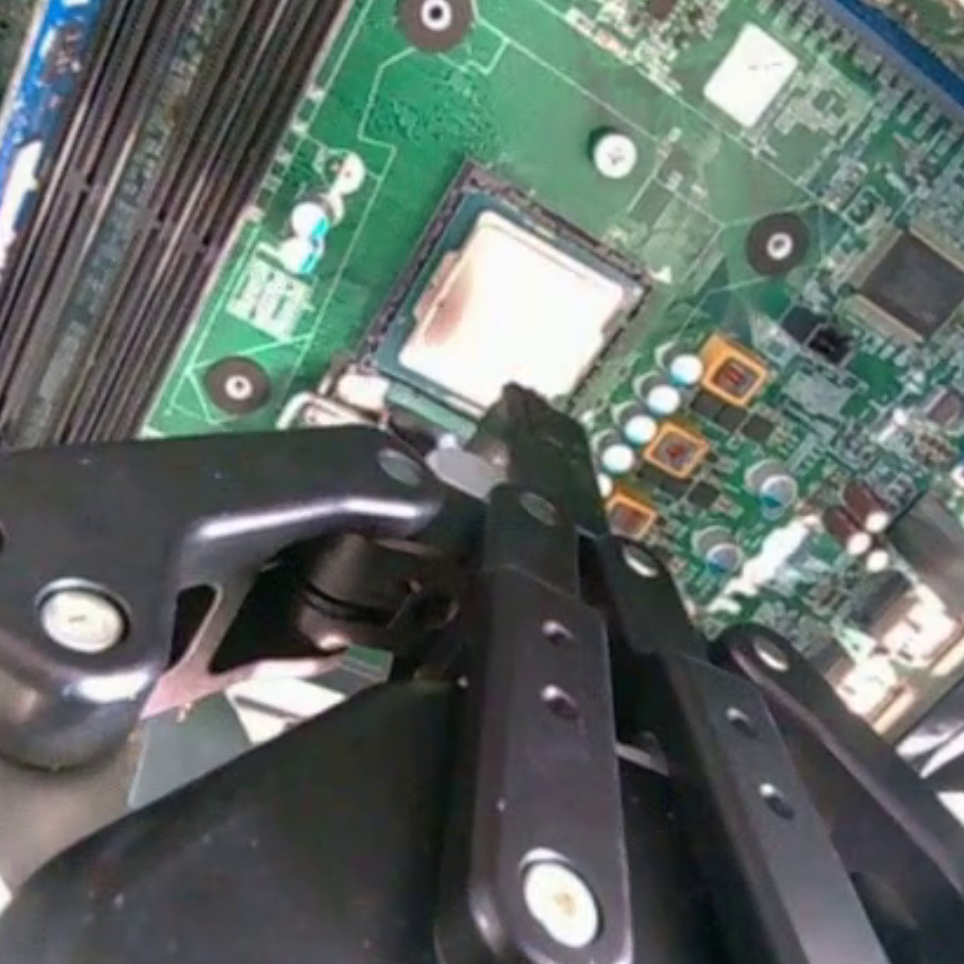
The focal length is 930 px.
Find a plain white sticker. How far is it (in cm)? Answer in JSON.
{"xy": [756, 69], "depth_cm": 15.8}
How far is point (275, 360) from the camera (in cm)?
17.8
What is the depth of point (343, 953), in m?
0.060
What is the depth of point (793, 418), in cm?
19.5
